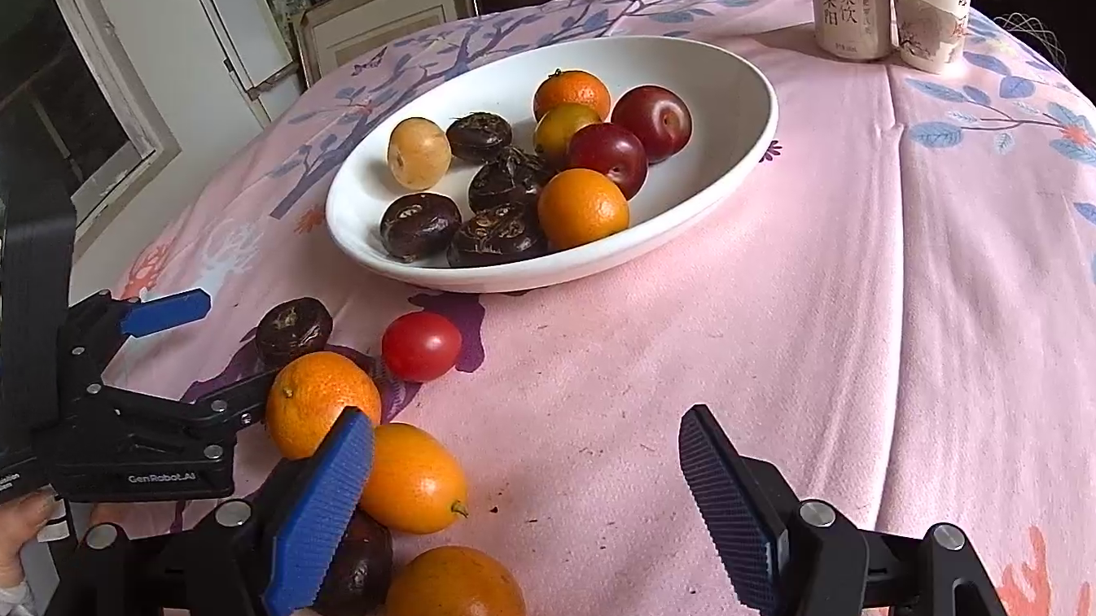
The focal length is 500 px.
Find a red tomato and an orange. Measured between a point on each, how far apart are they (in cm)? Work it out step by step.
Red tomato: pixel (423, 343), depth: about 19.0 cm
Orange: pixel (454, 608), depth: about 10.4 cm
Gap across the image: about 6.1 cm
Depth gap = 19.0 - 10.4 = 8.6 cm
Straight-line distance = sqrt(gap across the image^2 + depth gap^2) = sqrt(6.1^2 + 8.6^2) = 10.5 cm
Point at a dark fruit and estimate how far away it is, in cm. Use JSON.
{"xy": [649, 111], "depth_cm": 22.9}
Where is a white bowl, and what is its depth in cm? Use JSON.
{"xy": [730, 101], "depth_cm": 25.5}
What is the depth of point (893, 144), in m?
0.213
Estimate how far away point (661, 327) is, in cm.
18.7
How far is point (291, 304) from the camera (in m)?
0.222
